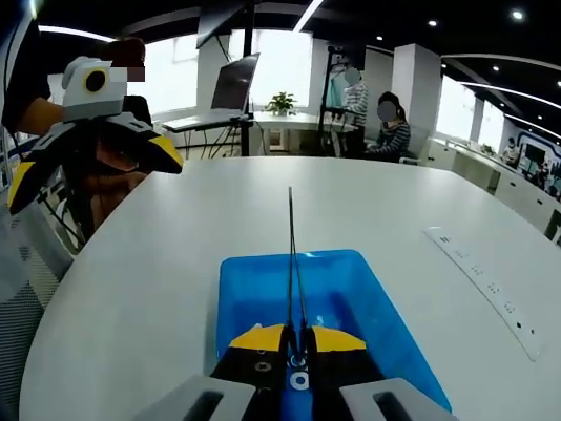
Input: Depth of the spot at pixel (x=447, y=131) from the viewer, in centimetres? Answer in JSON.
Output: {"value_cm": 371.5}
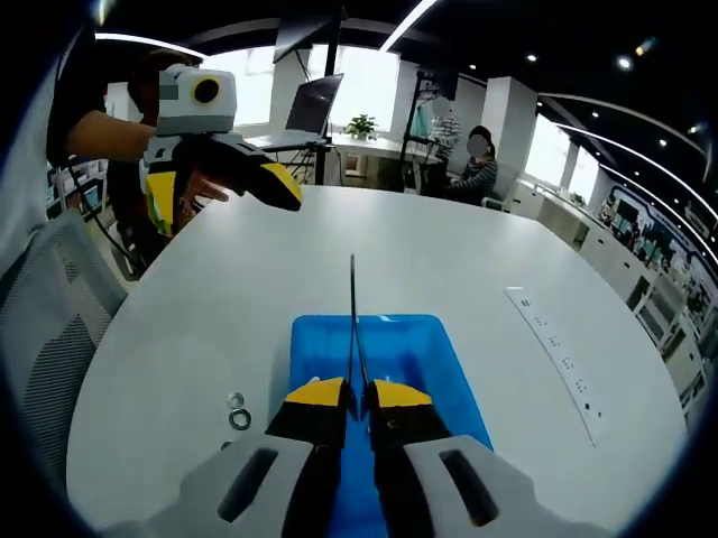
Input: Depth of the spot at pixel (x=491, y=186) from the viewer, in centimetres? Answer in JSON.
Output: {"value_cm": 171.0}
